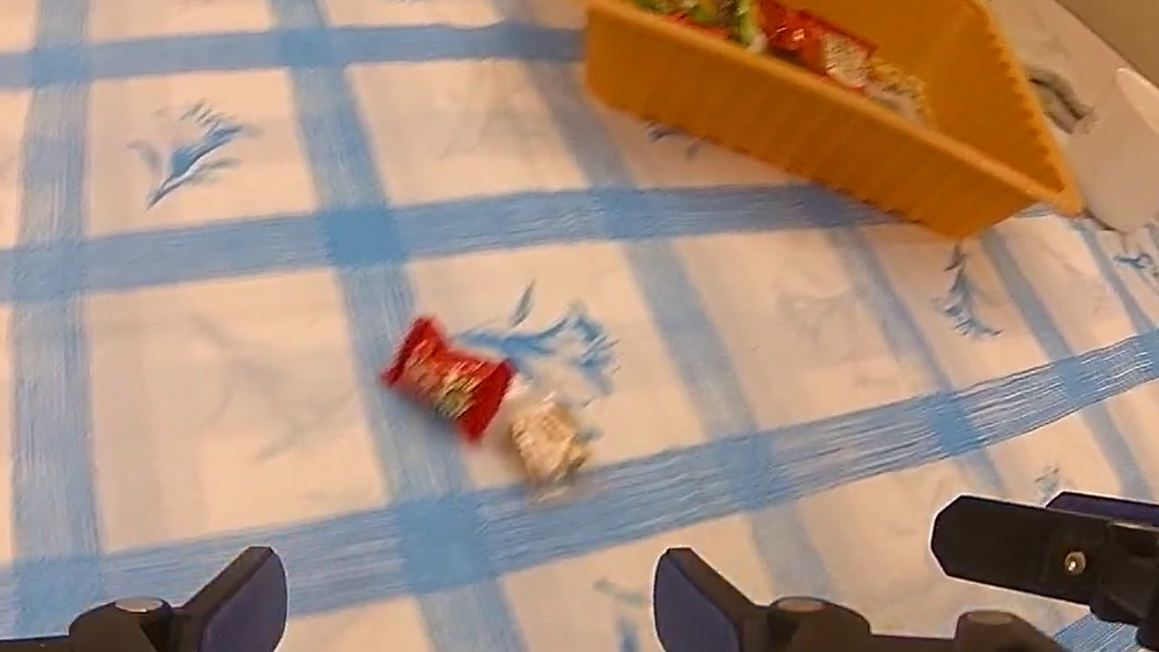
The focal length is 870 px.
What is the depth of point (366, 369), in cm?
28.4
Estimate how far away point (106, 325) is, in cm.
27.2
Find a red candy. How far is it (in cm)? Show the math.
Pixel: (458, 385)
Endpoints: (399, 345), (499, 408)
Size in pixels = √((499 - 399)² + (408 - 345)²) = 118 px
Physical size ≈ 3.7 cm
Depth = focal length × physical size / size in pixels = 870 × 3.7 / 118 = 27.3 cm
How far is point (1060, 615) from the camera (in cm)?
28.3
